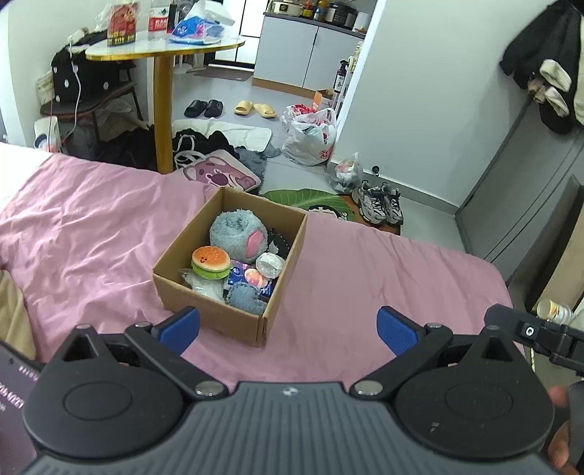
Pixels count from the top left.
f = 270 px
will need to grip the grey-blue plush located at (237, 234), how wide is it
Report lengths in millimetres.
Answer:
93 millimetres
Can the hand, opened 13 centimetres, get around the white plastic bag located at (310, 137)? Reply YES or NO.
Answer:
NO
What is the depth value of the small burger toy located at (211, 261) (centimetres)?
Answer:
35.7 centimetres
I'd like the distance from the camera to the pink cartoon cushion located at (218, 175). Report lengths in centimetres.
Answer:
112.0 centimetres
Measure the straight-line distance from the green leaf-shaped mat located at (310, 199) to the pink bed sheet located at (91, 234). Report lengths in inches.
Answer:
40.4 inches
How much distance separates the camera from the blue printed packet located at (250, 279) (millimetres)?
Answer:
382 millimetres
